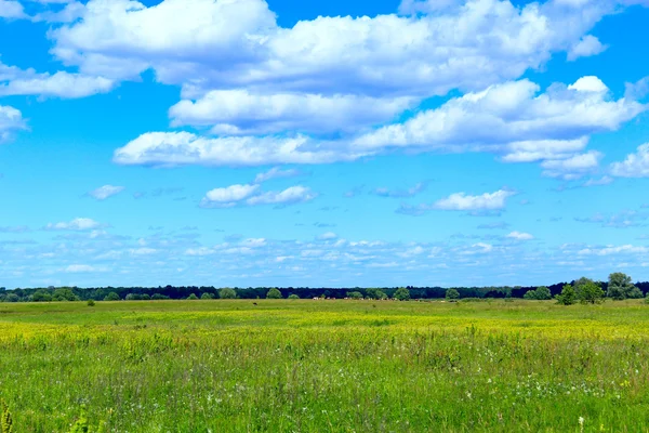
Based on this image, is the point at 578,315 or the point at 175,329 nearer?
the point at 175,329

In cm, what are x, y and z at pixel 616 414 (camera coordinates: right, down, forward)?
(512, 346, 1060)

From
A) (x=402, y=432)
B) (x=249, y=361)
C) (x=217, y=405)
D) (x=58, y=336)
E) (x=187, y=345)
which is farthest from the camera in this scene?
(x=58, y=336)

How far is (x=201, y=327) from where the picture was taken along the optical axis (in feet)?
124

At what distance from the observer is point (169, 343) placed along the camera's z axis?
23.7 meters

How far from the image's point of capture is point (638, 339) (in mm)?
23984

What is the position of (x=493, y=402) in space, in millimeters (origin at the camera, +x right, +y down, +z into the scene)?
(3242, 3553, 11570)

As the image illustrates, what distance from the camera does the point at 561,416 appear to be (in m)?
10.5

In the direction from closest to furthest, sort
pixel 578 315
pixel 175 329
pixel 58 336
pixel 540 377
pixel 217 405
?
pixel 217 405
pixel 540 377
pixel 58 336
pixel 175 329
pixel 578 315

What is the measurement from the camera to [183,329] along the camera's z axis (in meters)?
34.7

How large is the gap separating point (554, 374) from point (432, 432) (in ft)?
21.3

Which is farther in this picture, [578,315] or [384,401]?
[578,315]

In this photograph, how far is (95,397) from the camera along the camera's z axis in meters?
13.3

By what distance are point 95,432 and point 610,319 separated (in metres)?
43.8

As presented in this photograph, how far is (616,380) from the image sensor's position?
13.5 m

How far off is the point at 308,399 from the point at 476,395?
3373 mm

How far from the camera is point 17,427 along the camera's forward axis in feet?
36.8

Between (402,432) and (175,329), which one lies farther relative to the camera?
(175,329)

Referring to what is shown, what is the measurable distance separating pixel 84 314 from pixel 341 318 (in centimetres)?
3143

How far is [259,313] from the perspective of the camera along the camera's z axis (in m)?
61.8

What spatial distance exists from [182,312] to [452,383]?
57.6 metres

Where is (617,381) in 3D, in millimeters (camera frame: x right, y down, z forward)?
(6523, 3678, 13469)

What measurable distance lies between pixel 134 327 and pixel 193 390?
27.1 meters
